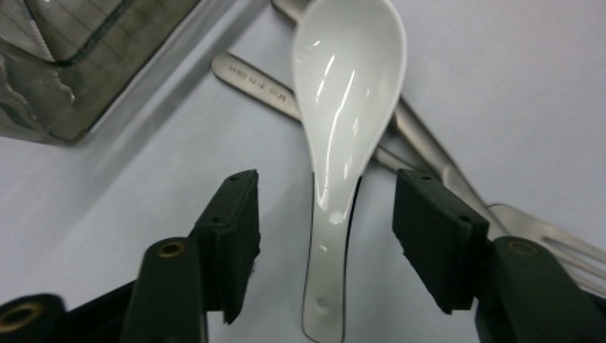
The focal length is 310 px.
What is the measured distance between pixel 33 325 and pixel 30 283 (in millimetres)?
115

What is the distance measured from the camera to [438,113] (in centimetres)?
13.3

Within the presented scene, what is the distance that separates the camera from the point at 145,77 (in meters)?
0.141

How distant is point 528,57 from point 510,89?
0.016 meters

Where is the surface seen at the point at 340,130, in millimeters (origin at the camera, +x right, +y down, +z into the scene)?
(14, -15, 114)

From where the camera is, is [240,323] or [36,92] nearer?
[36,92]

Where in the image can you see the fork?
(543, 242)

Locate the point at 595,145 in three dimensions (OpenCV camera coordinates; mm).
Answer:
(122, -11, 128)

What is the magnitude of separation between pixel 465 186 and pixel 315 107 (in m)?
0.071

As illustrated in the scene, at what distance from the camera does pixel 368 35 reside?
105mm

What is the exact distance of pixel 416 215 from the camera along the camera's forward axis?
0.086 meters

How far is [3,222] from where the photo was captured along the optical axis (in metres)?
0.138

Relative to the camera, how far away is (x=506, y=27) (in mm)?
134

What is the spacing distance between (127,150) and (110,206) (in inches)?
1.01

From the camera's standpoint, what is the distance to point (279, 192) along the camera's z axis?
133mm

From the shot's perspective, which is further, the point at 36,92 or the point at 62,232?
the point at 62,232

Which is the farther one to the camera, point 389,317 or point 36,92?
point 389,317

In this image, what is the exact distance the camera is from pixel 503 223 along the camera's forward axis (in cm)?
12.7
